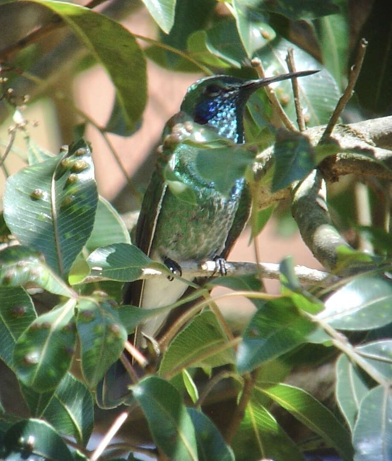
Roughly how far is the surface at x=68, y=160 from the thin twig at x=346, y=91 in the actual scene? 7.8 centimeters
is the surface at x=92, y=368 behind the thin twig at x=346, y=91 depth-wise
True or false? false
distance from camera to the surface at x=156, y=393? 22.7 centimeters
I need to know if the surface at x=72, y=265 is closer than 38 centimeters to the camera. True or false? true
